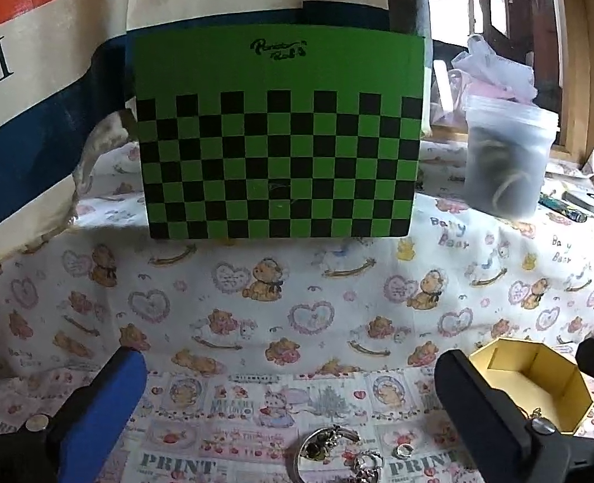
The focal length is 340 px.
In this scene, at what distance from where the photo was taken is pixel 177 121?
18.2cm

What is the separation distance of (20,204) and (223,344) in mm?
202

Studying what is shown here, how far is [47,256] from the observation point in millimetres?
230

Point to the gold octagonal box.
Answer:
(564, 415)

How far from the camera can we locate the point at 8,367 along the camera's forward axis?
10.40 inches

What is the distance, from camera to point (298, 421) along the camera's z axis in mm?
239

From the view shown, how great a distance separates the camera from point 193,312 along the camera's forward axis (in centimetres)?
25.9

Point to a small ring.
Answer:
[403,449]

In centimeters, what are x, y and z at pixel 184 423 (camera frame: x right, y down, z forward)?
(-8.6, 14.0, 22.8)

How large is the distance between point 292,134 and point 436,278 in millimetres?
163

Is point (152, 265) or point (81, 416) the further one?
point (152, 265)

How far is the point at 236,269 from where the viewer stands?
0.247m

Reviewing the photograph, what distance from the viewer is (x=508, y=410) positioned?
0.215 feet

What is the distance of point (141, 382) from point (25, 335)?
272 mm

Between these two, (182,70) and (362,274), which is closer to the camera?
(182,70)

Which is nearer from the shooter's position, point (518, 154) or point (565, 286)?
point (518, 154)

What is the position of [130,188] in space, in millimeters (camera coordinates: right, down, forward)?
(-171, -55, 322)

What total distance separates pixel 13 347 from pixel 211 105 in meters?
0.320

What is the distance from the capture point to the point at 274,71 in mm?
174
